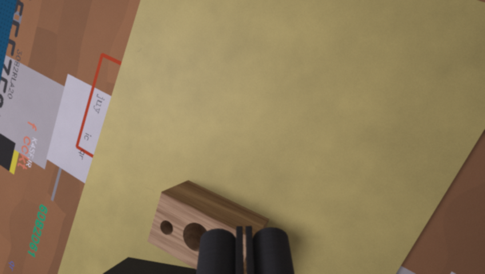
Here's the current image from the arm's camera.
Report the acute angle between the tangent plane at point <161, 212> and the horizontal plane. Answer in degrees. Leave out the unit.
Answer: 0
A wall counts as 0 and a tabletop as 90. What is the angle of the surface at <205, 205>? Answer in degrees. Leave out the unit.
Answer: 0
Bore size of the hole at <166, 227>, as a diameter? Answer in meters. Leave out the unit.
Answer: 0.01
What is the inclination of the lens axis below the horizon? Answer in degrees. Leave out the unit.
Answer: 69
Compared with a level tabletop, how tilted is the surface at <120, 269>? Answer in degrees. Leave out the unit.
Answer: 90
